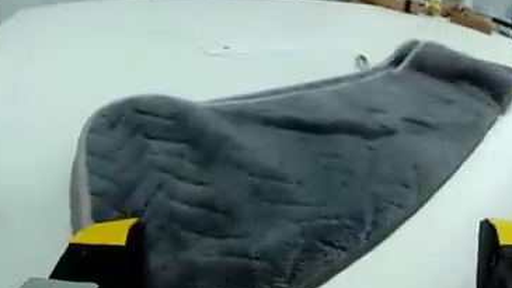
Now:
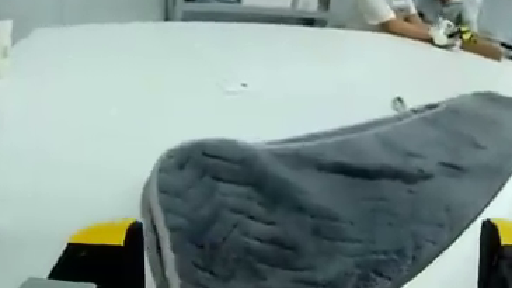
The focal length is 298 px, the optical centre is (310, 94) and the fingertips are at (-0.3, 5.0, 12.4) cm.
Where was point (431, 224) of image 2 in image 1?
[394, 184]
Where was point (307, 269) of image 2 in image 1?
[241, 237]
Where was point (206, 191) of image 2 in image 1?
[136, 151]
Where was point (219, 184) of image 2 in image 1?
[150, 142]
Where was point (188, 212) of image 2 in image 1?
[114, 174]
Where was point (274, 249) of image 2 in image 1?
[203, 213]
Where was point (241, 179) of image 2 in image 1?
[174, 135]
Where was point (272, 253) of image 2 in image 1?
[201, 219]
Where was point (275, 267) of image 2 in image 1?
[203, 235]
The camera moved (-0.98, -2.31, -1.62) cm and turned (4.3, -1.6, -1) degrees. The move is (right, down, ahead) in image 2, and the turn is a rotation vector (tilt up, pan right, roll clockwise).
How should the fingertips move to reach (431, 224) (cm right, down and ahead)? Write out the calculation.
In image 1: (394, 184)
Lens distortion: too large to triangulate
Estimated depth ≈ 19.4 cm
Right of the camera ≈ 9.0 cm
Down from the camera ≈ 9.7 cm
From the fingertips = (right, down, depth) - fingertips = (9.0, 9.7, 19.4) - (-0.3, 5.0, 12.4) = (9.3, 4.7, 7.0) cm
Between the fingers? no
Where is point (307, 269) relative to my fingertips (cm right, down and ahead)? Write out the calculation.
In image 1: (241, 237)
Lens distortion: too large to triangulate
Estimated depth ≈ 14.2 cm
Right of the camera ≈ -0.1 cm
Down from the camera ≈ 9.5 cm
From the fingertips = (right, down, depth) - fingertips = (-0.1, 9.5, 14.2) - (-0.3, 5.0, 12.4) = (0.2, 4.5, 1.8) cm
Between the fingers? no
